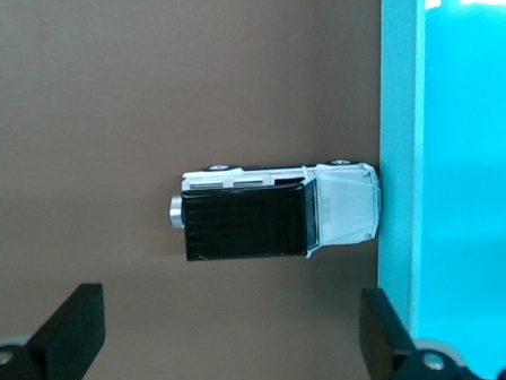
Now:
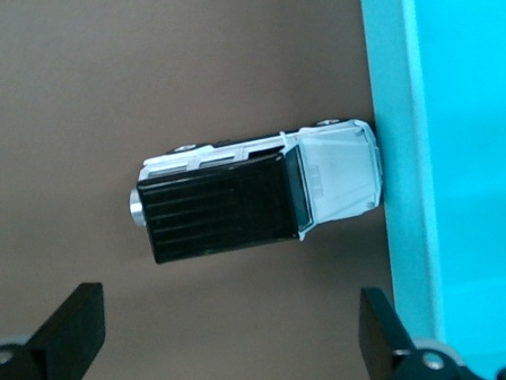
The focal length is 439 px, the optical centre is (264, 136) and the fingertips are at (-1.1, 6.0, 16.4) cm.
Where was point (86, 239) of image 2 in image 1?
[122, 233]
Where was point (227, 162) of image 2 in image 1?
[256, 185]
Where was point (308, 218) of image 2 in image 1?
[316, 240]
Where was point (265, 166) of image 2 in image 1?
[288, 193]
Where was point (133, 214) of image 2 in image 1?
[172, 217]
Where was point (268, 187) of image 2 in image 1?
[288, 210]
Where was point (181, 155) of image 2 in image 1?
[216, 173]
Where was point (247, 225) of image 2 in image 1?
[267, 239]
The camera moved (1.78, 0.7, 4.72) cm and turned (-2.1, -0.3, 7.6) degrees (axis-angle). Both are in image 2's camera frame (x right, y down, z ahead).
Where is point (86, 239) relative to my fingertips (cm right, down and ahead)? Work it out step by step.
Same point in image 1: (122, 233)
Lens distortion: small
Corrected for the turn = (122, 233) rotated by (2.1, 0.3, -7.6) degrees = (139, 234)
Disparity in x = 139 − 86 = 53 px
Pixels from centre = 139 − 264 = -125 px
Depth = (focal length × move right − pixels from centre × move ahead) ÷ disparity = (439 × 1.78 − (-125) × 4.72) ÷ 53 = (781.42 − (-590)) ÷ 53 = 1371.42 ÷ 53 = 25.9 cm
Right of the camera = (x − centre x) × depth ÷ focal length = (86 − 264) × 25.9 ÷ 439 = -10.5 cm
Down from the camera = (y − centre y) × depth ÷ focal length = (239 − 136) × 25.9 ÷ 439 = 6.1 cm
From the fingertips = (right, down, depth) − fingertips = (-10.5, 6.1, 25.9) − (-1.1, 6.0, 16.4) = (-9.4, 0.1, 9.5) cm
Is that point where the fingertips would close? no
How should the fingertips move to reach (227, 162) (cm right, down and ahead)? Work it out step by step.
Same point in image 1: (256, 185)
Lens distortion: small
Corrected for the turn = (256, 185) rotated by (2.1, 0.3, -7.6) degrees = (264, 169)
Disparity in x = 264 − 227 = 37 px
Pixels from centre = 264 − 264 = 0 px
Depth = (focal length × move right − pixels from centre × move ahead) ÷ disparity = (439 × 1.78 − 0 × 4.72) ÷ 37 = (781.42 − 0) ÷ 37 = 781.42 ÷ 37 = 21.1 cm
Right of the camera = (x − centre x) × depth ÷ focal length = (227 − 264) × 21.1 ÷ 439 = -1.8 cm
Down from the camera = (y − centre y) × depth ÷ focal length = (162 − 136) × 21.1 ÷ 439 = 1.2 cm
From the fingertips = (right, down, depth) − fingertips = (-1.8, 1.2, 21.1) − (-1.1, 6.0, 16.4) = (-0.7, -4.8, 4.7) cm
Is that point where the fingertips would close? no
